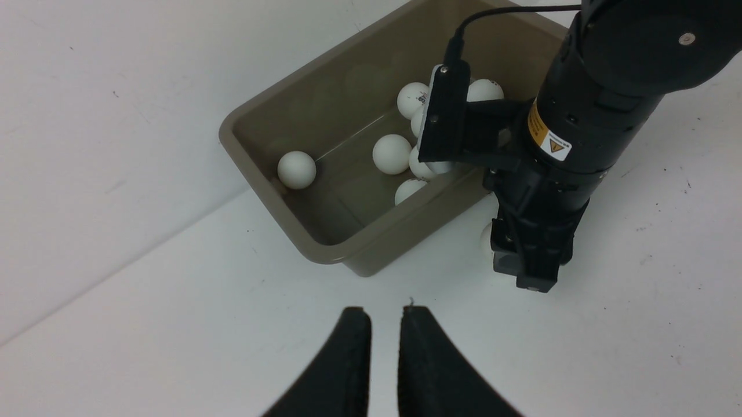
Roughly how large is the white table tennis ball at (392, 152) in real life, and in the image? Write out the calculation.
Real size ≈ 3.9 cm
Edge pixels: (392, 134), (392, 174)
Apparent size = 174 − 134 = 40 px
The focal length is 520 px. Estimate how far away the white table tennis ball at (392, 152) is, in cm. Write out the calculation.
Depth = focal length × real size / apparent size = 520 × 3.9 / 40 = 50.7 cm
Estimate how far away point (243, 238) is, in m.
0.536
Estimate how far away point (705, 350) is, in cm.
36.3
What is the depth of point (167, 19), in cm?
43.4
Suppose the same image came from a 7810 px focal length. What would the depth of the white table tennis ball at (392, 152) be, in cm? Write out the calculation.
Depth = focal length × real size / apparent size = 7810 × 3.9 / 40 = 761.5 cm
